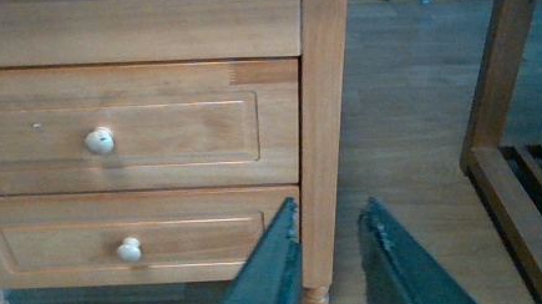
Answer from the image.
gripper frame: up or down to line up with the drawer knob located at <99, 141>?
Down
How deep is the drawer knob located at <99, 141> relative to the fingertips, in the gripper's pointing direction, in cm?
29.2 cm
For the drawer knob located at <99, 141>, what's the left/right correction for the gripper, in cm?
Left: 17.2 cm
